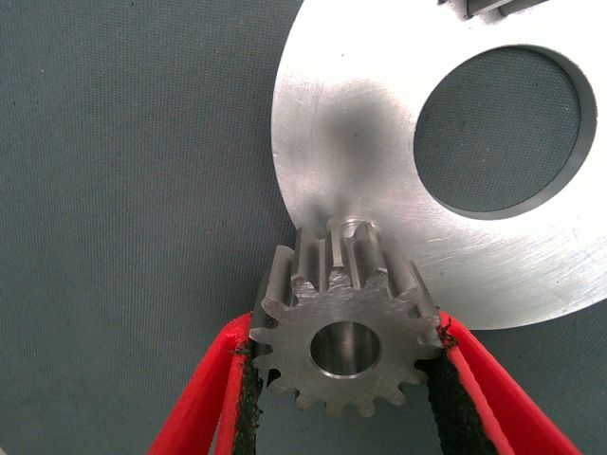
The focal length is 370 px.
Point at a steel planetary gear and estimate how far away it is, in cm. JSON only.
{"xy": [341, 346], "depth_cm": 8.5}
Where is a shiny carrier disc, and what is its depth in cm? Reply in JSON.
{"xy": [379, 142], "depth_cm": 10.7}
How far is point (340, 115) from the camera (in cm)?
10.5
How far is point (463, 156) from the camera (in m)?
0.11
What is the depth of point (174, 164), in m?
0.13
